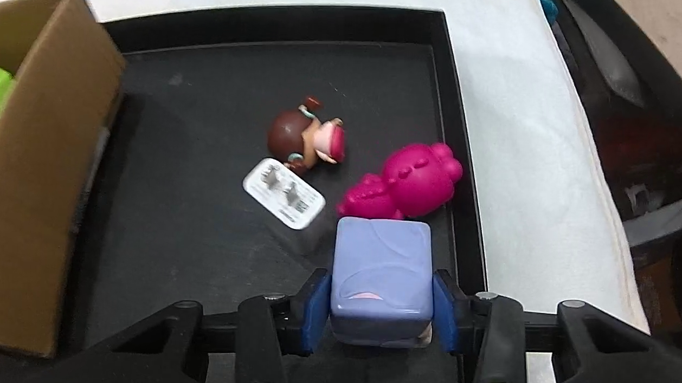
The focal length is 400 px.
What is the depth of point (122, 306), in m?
0.182
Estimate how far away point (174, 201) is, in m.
0.213
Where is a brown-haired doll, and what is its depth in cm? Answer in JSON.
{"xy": [306, 140], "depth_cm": 21.0}
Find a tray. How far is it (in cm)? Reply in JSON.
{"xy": [283, 24], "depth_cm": 25.8}
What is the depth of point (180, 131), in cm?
23.4
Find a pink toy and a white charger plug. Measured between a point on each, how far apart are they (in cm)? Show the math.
Pink toy: at (409, 183), depth ≈ 19.4 cm
White charger plug: at (283, 198), depth ≈ 17.6 cm
Offset across the image ≈ 5.7 cm
Depth offset = 19.4 - 17.6 = 1.8 cm
Distance = √(offset across the image² + depth offset²) = √(5.7² + 1.8²) = 6.0 cm
